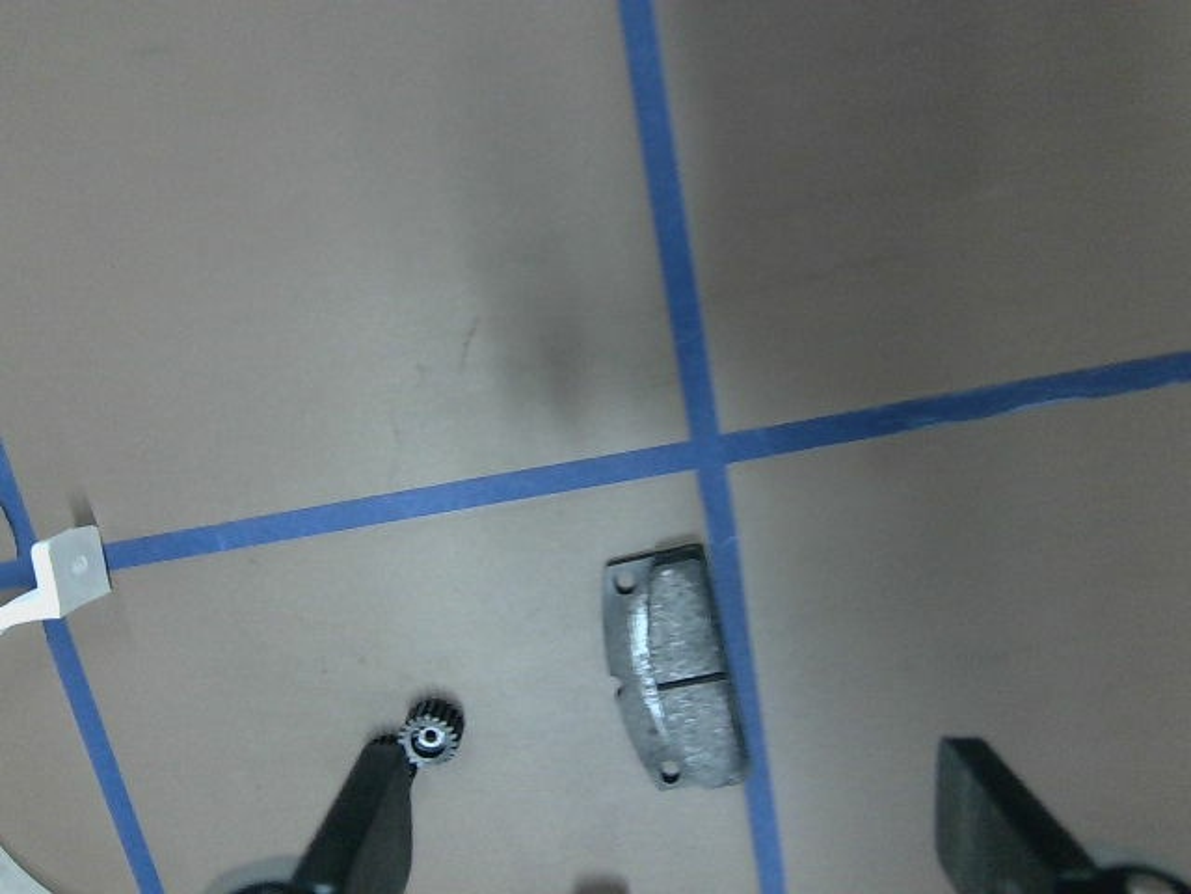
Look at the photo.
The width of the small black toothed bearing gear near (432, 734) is 0.9 inches.
